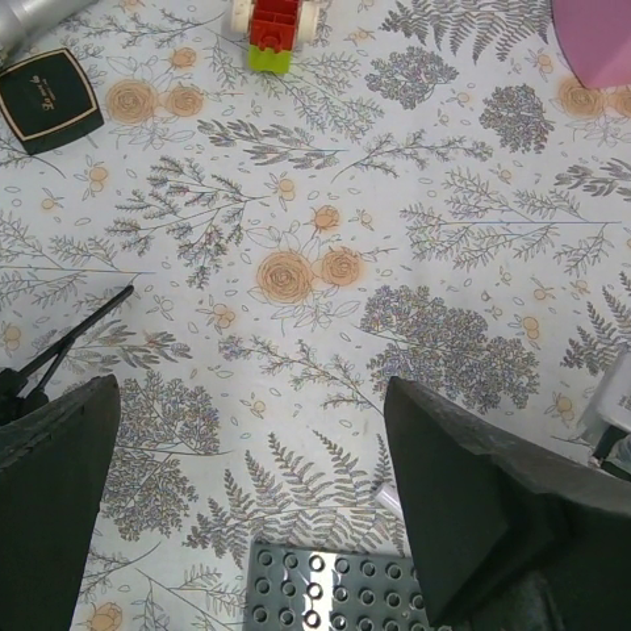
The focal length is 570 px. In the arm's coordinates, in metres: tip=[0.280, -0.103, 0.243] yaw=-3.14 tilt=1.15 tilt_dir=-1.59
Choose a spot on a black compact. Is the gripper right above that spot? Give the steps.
Black compact: pixel (46, 99)
Going straight down, the gripper lands at: (231, 445)
Offset right in the image ≈ -0.139 m
Offset up in the image ≈ 0.243 m
Image right, in the arm's axes = (cos(yaw), sin(yaw)) = (cos(-3.14), sin(-3.14)) = (-1.000, -0.002)
Image up, in the arm's axes = (-sin(yaw), cos(yaw)) = (0.002, -1.000)
Move = offset right · image right + offset up · image up = -0.139 · (-1.000, -0.002) + 0.243 · (0.002, -1.000) = (0.139, -0.243) m
Target = tip + move = (0.280, -0.103) + (0.139, -0.243) = (0.419, -0.346) m
Distance to move = √(0.139² + (-0.243)²) = 0.280 m
Lined up (within 0.02 m)? 0.280 ≥ 0.02, so no
